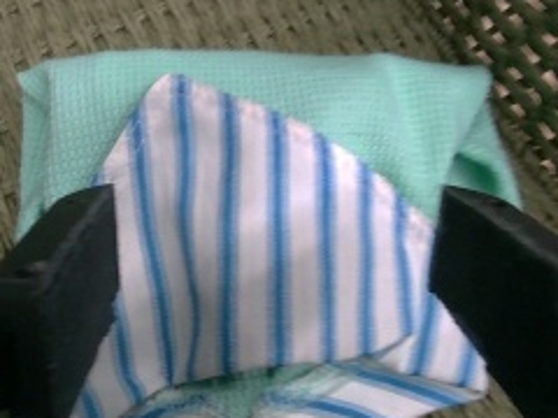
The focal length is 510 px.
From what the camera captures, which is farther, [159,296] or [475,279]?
[159,296]

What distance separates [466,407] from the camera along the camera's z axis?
17.8 cm

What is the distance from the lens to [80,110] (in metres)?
0.161

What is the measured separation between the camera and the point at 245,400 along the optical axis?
0.500ft

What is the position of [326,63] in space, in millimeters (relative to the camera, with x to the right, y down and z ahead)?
(17, -52, 180)

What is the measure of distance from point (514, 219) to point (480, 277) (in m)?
0.011

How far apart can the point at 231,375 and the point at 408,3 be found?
173mm

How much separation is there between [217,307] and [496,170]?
0.116m

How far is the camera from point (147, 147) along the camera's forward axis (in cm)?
15.6

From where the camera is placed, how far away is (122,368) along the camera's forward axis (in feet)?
0.486

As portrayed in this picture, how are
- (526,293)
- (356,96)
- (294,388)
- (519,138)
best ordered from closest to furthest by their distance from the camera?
(526,293) < (294,388) < (356,96) < (519,138)

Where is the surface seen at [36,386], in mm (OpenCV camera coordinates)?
(-33, 24, 66)

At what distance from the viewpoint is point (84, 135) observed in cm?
16.0

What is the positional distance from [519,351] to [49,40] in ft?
0.625

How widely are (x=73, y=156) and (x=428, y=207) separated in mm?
120

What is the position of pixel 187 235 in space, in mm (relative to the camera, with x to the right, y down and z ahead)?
(-29, 8, 155)

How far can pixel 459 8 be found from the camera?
20.6cm

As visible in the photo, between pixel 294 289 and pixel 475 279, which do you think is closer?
pixel 475 279

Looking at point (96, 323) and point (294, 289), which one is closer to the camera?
point (96, 323)

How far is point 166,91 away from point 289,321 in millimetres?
81

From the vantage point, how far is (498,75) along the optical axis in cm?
20.5

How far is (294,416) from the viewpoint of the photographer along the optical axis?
15.2 centimetres

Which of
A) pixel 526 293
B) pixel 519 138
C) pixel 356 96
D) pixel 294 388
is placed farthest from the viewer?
pixel 519 138
